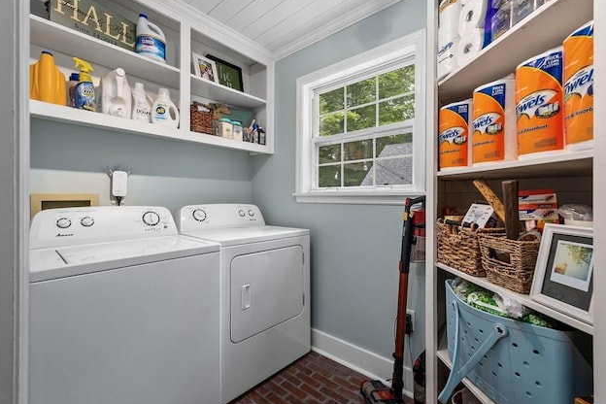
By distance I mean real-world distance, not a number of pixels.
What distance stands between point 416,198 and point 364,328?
1013mm

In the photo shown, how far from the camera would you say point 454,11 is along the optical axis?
1.12 metres

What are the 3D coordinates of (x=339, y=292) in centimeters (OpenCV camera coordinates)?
(27, 69, 206)

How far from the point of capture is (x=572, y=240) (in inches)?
28.2

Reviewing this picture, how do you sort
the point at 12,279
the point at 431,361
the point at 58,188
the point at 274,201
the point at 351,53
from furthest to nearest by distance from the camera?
1. the point at 274,201
2. the point at 351,53
3. the point at 58,188
4. the point at 431,361
5. the point at 12,279

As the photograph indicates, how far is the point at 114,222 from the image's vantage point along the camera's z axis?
1.63 metres

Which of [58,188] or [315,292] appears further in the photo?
[315,292]

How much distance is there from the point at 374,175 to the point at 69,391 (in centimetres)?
197

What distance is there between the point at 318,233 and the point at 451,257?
117cm

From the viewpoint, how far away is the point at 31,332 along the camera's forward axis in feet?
3.26

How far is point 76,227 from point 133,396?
913mm

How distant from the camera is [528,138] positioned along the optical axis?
0.80 meters

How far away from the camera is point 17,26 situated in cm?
85

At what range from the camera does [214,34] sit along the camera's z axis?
2.05 meters

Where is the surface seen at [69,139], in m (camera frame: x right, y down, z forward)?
(-1.44, -0.39, 1.69)

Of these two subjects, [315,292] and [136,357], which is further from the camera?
[315,292]

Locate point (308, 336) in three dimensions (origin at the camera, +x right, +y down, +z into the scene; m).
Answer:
(0.04, 1.06, 2.15)

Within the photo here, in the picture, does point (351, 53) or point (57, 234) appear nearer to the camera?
point (57, 234)

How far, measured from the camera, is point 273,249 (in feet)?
6.11

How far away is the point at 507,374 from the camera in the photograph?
84cm

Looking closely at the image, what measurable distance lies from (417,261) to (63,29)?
230cm

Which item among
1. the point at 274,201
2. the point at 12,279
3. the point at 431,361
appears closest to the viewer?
the point at 12,279

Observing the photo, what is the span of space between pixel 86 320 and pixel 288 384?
4.15ft
